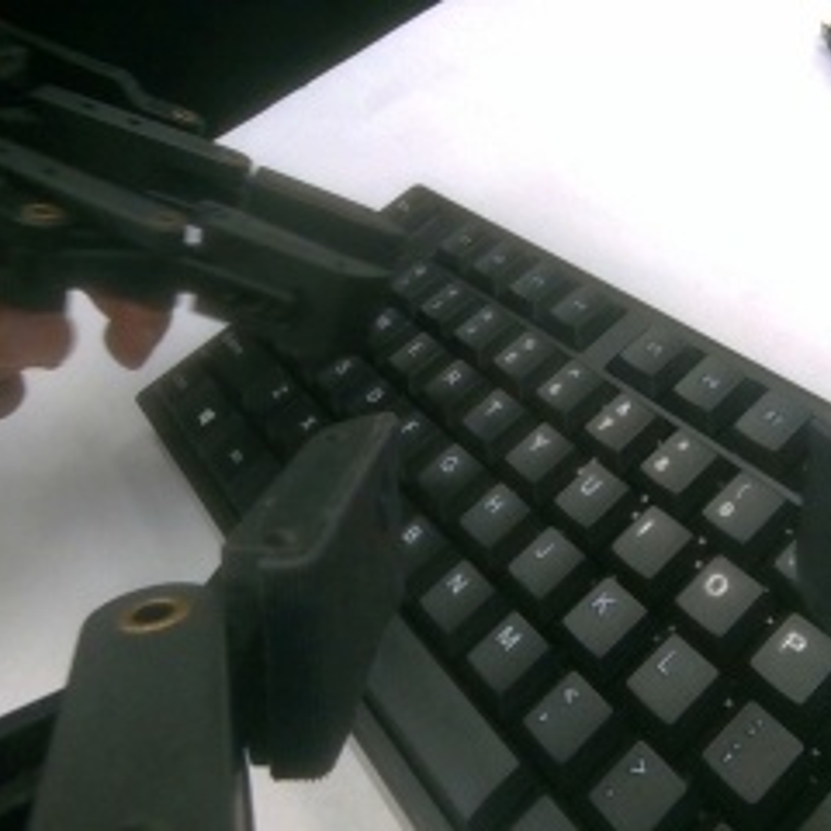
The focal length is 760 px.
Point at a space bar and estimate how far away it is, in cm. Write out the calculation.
Position in the image: (465, 763)
Edge pixels: (405, 754), (471, 704)
Apparent size = sqrt((471 - 405)**2 + (754 - 704)**2) = 83 px
True size ~ 1.7 cm
Depth = focal length * true size / apparent size = 760 * 1.7 / 83 = 15.6 cm
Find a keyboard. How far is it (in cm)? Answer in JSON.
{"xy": [618, 687], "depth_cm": 14.9}
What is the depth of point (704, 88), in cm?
31.3
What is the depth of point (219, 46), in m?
0.432
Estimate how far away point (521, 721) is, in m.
0.149
